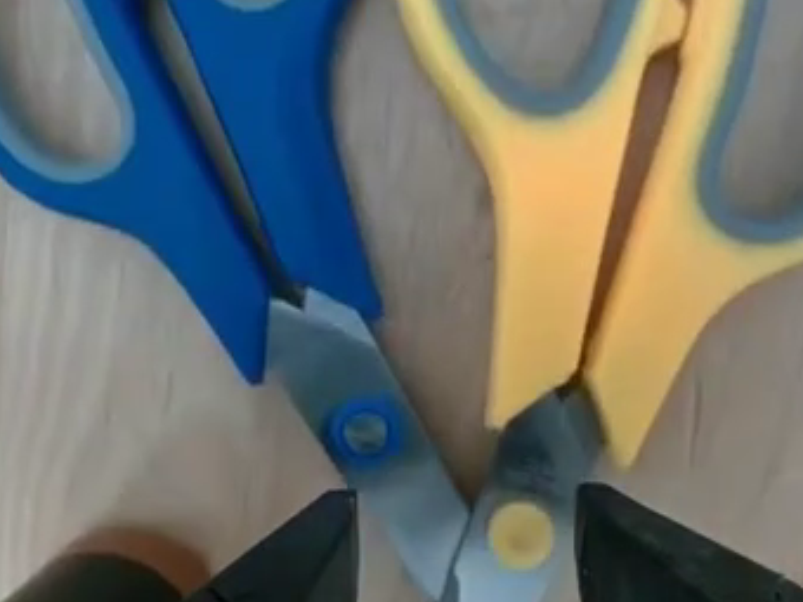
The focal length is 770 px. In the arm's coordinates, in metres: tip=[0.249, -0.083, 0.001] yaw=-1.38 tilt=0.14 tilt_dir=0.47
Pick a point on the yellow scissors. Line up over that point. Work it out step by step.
Yellow scissors: pixel (577, 395)
Going straight down, the gripper lands at: (460, 494)
Offset right in the image ≈ 0.016 m
Offset up in the image ≈ 0.016 m
Image right, in the arm's axes = (cos(yaw), sin(yaw)) = (cos(-1.38), sin(-1.38)) = (0.190, -0.982)
Image up, in the arm's axes = (-sin(yaw), cos(yaw)) = (0.982, 0.190)
Move = offset right * image right + offset up * image up = 0.016 * (0.190, -0.982) + 0.016 * (0.982, 0.190) = (0.019, -0.013) m
New position = tip + move = (0.249, -0.083) + (0.019, -0.013) = (0.268, -0.096) m
Length of the move = sqrt(0.019^2 + (-0.013)^2) = 0.023 m
Lined up before moving (within 0.02 m)? 0.023 >= 0.02, so no
